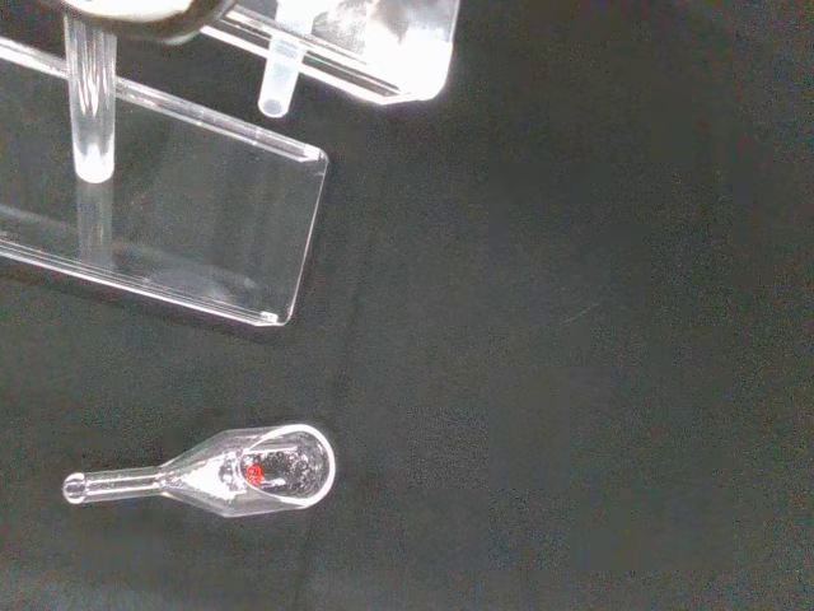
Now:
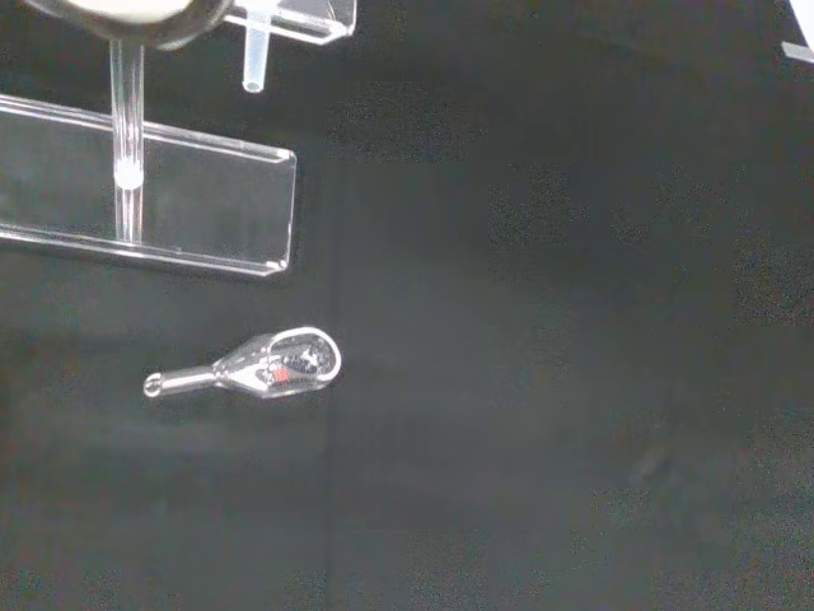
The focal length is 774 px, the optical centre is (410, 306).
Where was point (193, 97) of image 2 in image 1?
[205, 50]
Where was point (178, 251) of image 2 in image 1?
[146, 281]
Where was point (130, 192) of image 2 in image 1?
[92, 187]
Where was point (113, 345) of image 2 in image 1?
[33, 413]
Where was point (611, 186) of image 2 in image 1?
[724, 243]
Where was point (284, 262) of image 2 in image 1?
[285, 314]
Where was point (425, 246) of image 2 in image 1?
[475, 304]
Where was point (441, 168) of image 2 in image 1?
[515, 194]
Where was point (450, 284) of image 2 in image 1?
[499, 363]
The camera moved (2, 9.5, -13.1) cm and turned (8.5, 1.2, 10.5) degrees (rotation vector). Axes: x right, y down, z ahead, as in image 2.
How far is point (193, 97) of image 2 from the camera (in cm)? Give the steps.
Match in image 1: (205, 50)
Lens distortion: small
Without the rotation = (205, 50) rotated by (-8.5, -1.2, -10.5) degrees = (163, 212)
Parallax in y = 212 − 97 = 115 px
Pixels from centre = 212 − 306 = -94 px
Depth = (focal length × move down − pixels from centre × move ahead) / parallax = (774 × 9.5 − (-94) × (-13.1)) / 115 = (7353 − 1231.4) / 115 = 6121.6 / 115 = 53.2 cm
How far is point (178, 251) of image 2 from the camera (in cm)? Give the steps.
Match in image 1: (146, 281)
Lens distortion: small
Without the rotation = (146, 281) rotated by (-8.5, -1.2, -10.5) degrees = (135, 447)
Parallax in y = 447 − 251 = 196 px
Pixels from centre = 447 − 306 = 141 px
Depth = (focal length × move down − pixels from centre × move ahead) / parallax = (774 × 9.5 − 141 × (-13.1)) / 196 = (7353 − (-1847.1)) / 196 = 9200.1 / 196 = 46.9 cm
